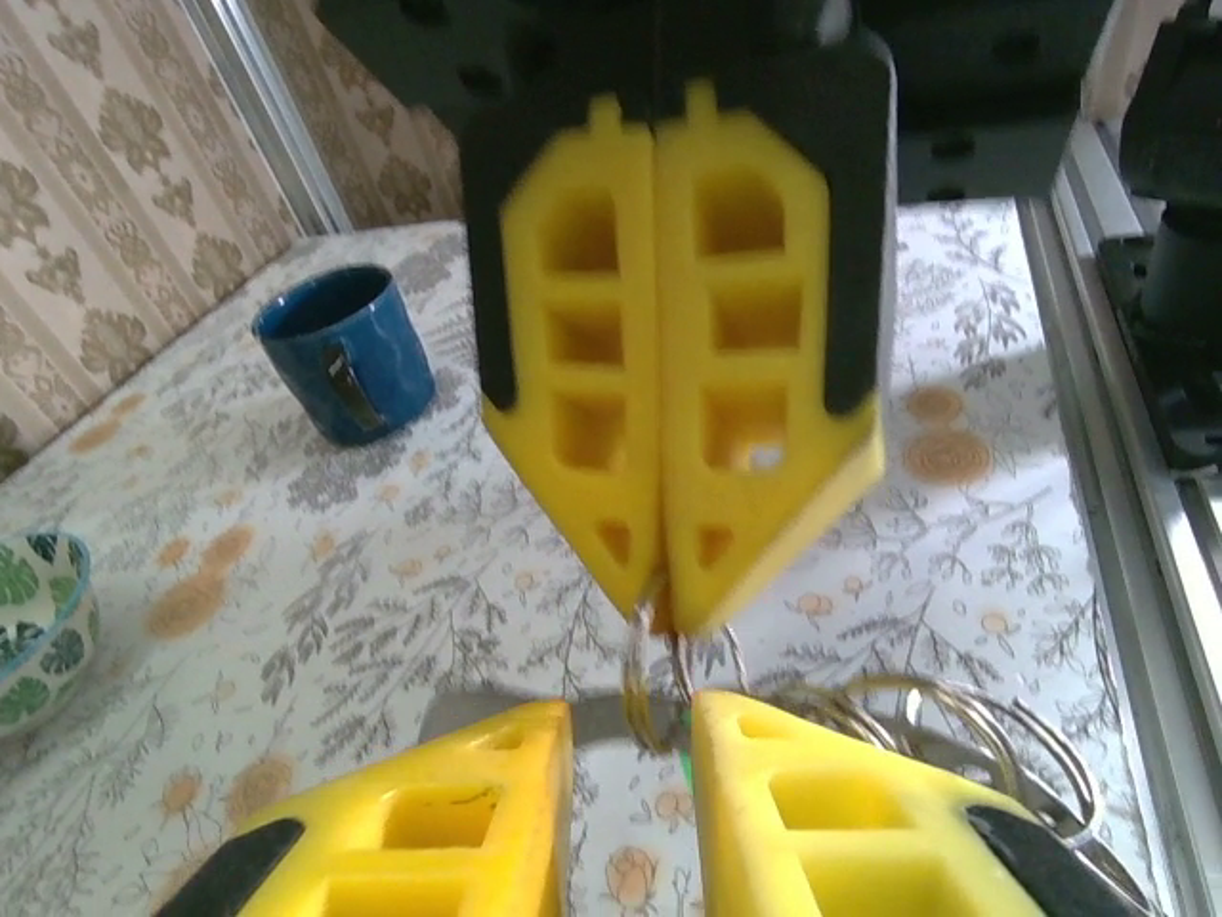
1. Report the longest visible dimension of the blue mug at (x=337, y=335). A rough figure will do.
117 millimetres
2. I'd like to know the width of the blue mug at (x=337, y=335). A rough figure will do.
82 millimetres
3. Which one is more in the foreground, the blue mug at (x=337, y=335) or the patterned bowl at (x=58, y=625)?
The patterned bowl
